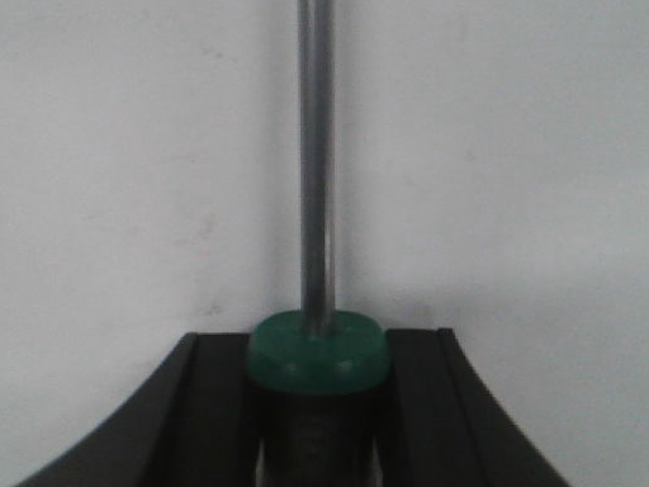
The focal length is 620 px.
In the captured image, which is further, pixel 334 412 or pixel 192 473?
pixel 334 412

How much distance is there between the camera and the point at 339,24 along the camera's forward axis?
11.2cm

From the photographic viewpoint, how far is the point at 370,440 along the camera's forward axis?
0.106 metres

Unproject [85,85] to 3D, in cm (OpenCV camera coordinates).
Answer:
(-4.5, -2.9, 11.5)

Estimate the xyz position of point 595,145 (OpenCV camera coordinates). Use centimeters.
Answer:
(5.2, -1.9, 12.0)

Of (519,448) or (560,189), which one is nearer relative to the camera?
(519,448)

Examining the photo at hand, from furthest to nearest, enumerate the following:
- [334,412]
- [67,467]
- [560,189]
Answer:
1. [560,189]
2. [334,412]
3. [67,467]

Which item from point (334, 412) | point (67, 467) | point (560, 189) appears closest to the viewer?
point (67, 467)

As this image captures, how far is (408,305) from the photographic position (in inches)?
5.06

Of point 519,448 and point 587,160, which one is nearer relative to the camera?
point 519,448

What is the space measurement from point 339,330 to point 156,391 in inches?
1.38

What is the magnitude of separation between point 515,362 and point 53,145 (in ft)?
0.335

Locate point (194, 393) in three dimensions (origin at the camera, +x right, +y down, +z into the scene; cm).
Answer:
(-2.0, 2.3, 9.7)

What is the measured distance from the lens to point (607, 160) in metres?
0.121

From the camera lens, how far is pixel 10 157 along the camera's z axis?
119 mm

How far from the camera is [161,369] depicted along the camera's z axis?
0.102 meters

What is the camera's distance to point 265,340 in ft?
0.360

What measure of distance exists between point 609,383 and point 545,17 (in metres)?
0.076

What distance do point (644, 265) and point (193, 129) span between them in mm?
93

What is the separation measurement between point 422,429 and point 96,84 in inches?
3.28

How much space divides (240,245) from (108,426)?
4.9cm

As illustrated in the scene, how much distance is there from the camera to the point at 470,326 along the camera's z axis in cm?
13.0

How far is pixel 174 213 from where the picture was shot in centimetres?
12.2
